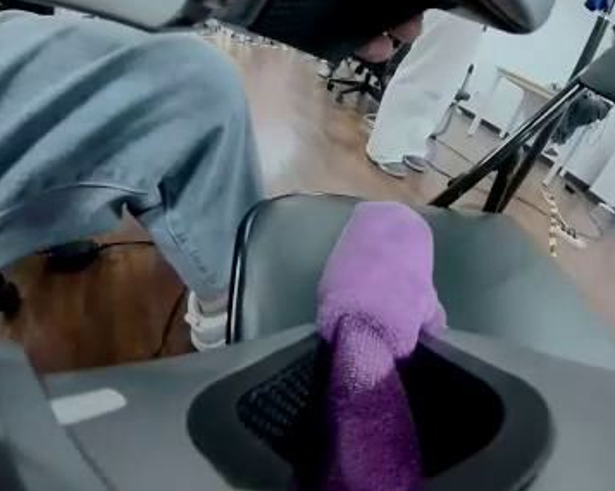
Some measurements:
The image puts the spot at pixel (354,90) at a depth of 189.7 cm.
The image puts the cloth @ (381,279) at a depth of 9.6 cm.
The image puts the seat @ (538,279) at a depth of 21.6 cm.
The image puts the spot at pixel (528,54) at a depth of 168.8 cm.
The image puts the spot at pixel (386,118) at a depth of 104.7 cm.
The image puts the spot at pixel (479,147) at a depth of 181.0 cm.
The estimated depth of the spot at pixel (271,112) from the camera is 144.9 cm.
